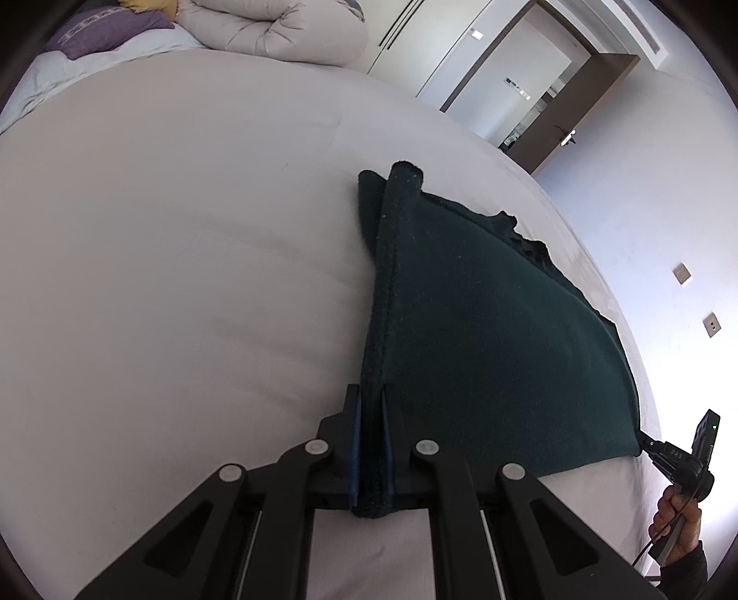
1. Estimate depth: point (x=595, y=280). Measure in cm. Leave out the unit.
56.9
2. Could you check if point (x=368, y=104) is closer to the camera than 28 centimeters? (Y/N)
N.
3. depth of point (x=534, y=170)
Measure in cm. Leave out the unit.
164.0
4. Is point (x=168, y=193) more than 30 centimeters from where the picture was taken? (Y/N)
N.
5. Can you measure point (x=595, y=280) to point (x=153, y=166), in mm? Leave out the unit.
882
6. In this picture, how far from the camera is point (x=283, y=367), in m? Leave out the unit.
0.123
